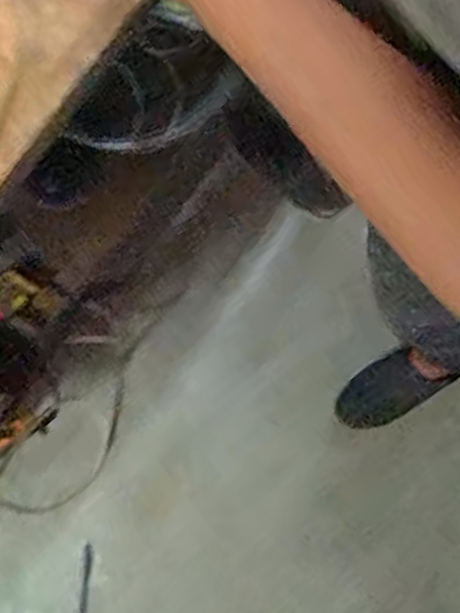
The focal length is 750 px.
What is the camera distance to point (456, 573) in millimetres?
1206

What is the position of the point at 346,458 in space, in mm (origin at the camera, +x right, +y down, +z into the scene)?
(189, 247, 1251)

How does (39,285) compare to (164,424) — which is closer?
(39,285)

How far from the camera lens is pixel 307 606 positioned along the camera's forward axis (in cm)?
121.3

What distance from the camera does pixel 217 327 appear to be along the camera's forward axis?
4.261ft

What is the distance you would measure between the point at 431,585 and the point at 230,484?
0.344m

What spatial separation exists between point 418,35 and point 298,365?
0.983 meters

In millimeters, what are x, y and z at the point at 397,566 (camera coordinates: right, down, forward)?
(261, 408, 1219)

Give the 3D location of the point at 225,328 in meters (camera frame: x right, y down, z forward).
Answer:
(-0.008, 0.038, 1.302)

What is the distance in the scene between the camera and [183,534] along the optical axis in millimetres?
1231

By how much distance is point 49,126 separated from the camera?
524mm

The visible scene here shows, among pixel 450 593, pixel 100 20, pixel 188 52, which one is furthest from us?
pixel 450 593

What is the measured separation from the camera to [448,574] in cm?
120.8

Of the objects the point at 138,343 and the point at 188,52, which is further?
the point at 138,343

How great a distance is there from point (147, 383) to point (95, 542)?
266 millimetres

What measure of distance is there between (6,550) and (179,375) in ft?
1.296

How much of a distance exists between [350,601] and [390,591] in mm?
63

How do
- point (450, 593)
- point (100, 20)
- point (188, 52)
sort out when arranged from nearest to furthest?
point (100, 20)
point (188, 52)
point (450, 593)

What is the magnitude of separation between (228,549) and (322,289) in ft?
1.489

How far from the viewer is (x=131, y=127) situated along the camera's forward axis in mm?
1063

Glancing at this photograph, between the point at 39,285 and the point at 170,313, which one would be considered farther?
the point at 170,313

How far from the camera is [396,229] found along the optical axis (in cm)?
35.1

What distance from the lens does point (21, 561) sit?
1218 mm
